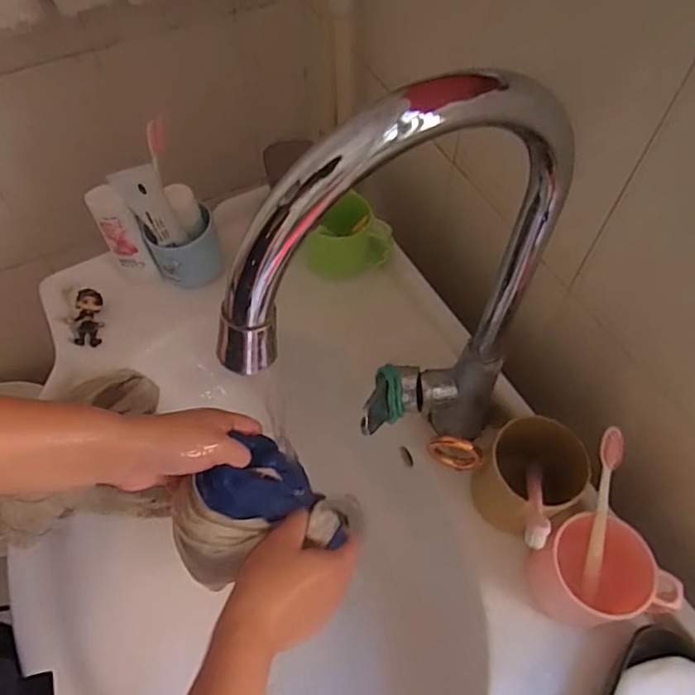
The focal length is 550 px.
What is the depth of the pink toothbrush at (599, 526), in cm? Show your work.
Edges: (615, 426), (590, 604)
Real size across the line of sight ≈ 14.6 cm
Apparent size = sqrt((615 - 590)^2 + (604 - 426)^2) = 180 px
Depth = focal length * real size / apparent size = 550 * 14.6 / 180 = 44.6 cm
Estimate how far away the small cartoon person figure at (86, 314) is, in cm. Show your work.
Edges: (83, 288), (83, 346)
Real size across the line of sight ≈ 6.7 cm
Apparent size = 346 - 288 = 58 px
Depth = focal length * real size / apparent size = 550 * 6.7 / 58 = 63.5 cm
